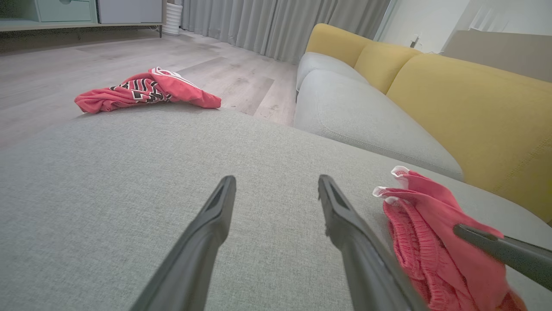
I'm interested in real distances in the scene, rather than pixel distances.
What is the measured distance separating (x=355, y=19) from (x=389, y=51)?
6.011 ft

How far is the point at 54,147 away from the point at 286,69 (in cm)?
301.4

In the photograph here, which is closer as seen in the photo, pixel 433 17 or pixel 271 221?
pixel 271 221

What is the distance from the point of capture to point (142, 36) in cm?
228.1

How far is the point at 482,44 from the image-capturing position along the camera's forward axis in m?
1.202

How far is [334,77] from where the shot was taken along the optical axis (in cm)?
127.3

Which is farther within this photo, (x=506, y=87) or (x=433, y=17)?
(x=433, y=17)

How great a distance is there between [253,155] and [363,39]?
280.7 cm

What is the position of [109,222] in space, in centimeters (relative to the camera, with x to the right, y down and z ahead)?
(-15.9, 5.5, 19.5)

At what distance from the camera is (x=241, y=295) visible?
180 millimetres

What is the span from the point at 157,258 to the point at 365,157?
407mm

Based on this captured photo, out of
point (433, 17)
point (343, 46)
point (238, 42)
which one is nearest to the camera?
point (433, 17)

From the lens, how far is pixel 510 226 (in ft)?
1.241

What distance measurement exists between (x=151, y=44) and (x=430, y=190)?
268.8cm

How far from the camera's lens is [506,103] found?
26.33 inches

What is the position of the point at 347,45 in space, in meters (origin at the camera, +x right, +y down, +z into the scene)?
(0.841, -1.425, 2.475)

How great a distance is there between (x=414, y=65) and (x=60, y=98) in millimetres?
1967

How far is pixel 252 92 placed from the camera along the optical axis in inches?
69.00

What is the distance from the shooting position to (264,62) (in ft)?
9.563

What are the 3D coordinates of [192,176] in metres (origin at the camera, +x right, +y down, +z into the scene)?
(-0.106, 0.014, 0.264)

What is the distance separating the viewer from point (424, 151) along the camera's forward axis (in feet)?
2.252

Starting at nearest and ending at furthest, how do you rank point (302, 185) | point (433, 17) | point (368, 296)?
point (368, 296) < point (302, 185) < point (433, 17)

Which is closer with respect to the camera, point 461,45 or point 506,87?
point 506,87
